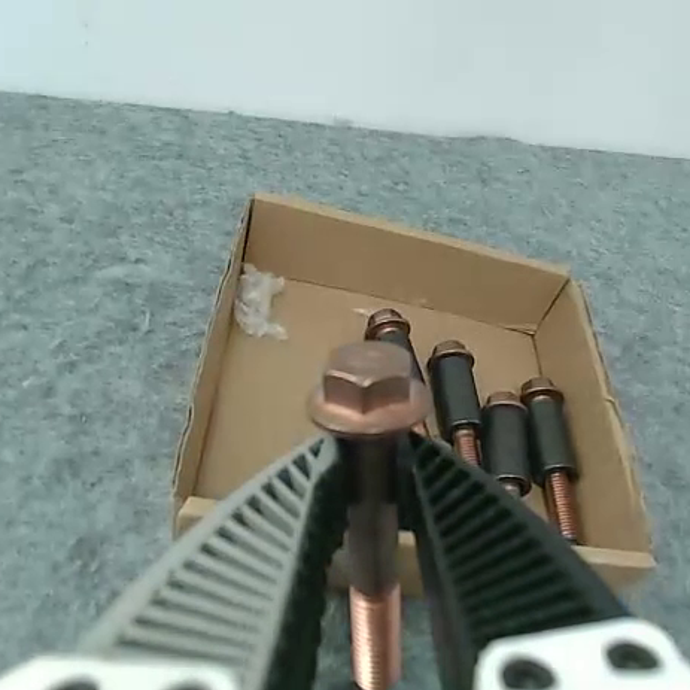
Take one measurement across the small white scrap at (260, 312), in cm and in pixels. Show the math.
Actual size ≈ 2.8 cm
Endpoints: (260, 271), (260, 337)
Size in the image = 337 − 271 = 66 px
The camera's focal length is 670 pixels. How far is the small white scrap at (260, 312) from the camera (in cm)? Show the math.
Distance from the camera = focal length × actual size / size in the image = 670 × 2.8 / 66 = 28.4 cm
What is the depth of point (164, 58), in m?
0.38
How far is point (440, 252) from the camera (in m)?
0.31
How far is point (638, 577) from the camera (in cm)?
22.2
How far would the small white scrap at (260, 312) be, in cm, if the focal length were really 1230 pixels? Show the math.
Distance from the camera = focal length × actual size / size in the image = 1230 × 2.8 / 66 = 52.2 cm
